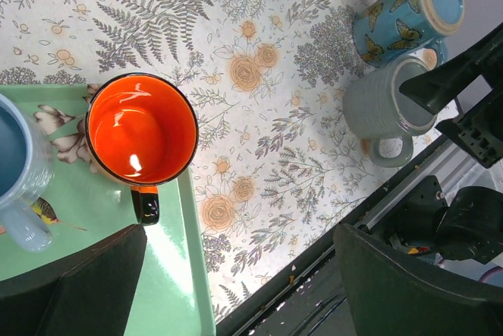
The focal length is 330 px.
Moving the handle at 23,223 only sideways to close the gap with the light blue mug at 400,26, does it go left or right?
Right.
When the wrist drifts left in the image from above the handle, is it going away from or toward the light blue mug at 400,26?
Away from.
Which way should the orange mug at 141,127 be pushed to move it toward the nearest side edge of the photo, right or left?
Left.
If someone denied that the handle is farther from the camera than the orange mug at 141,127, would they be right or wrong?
Right.
